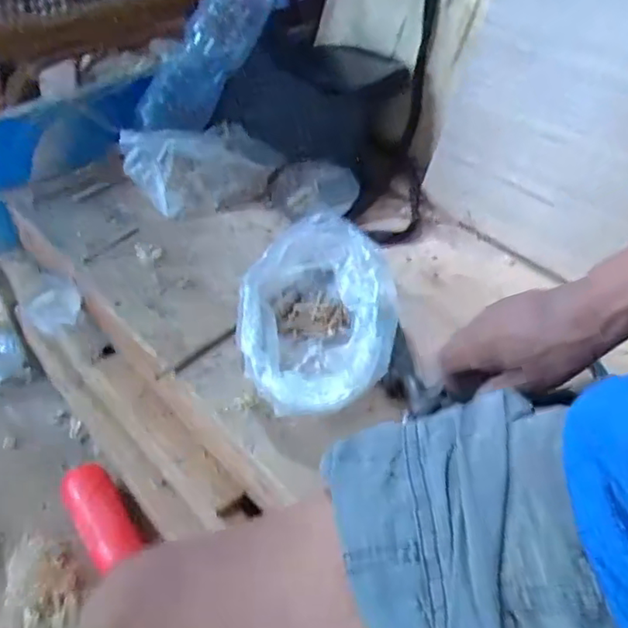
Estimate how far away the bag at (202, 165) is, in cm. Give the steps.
Edges: (123, 171), (285, 160)
Real size ≈ 18.1 cm
Size in pixels = sqrt((285 - 123)^2 + (171 - 160)^2) = 162 px
Focal length ≈ 600 px
Distance = focal length * real size / size in pixels = 600 * 18.1 / 162 = 67.0 cm
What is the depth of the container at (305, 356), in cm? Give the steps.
Edges: (320, 212), (320, 414)
Real size ≈ 17.0 cm
Size in pixels = 414 - 212 = 202 px
Distance = focal length * real size / size in pixels = 600 * 17.0 / 202 = 50.5 cm
